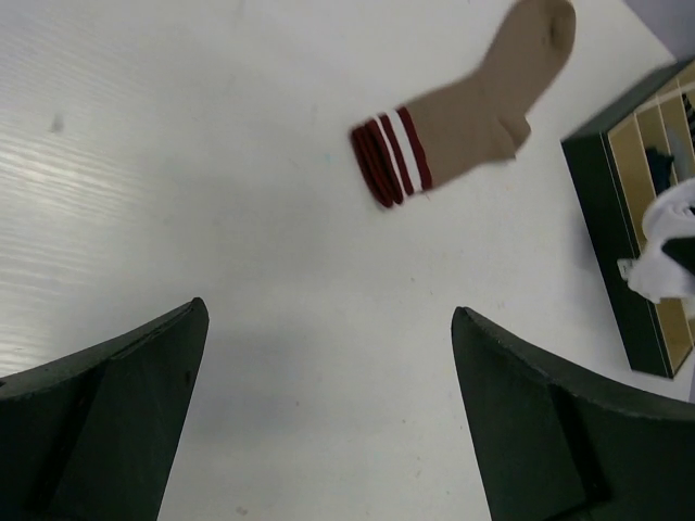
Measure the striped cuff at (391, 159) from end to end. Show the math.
Actual size ≈ 6.8 cm
Edge pixels: (375, 117), (406, 196)
Apparent size = √((406 − 375)² + (196 − 117)²) = 85 px
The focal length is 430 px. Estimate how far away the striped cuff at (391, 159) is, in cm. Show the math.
Distance from the camera = focal length × actual size / apparent size = 430 × 6.8 / 85 = 34.4 cm
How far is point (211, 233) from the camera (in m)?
0.287
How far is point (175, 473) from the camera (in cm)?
28.2
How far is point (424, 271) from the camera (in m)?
0.381
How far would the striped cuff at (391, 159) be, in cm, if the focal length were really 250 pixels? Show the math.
Distance from the camera = focal length × actual size / apparent size = 250 × 6.8 / 85 = 20.0 cm
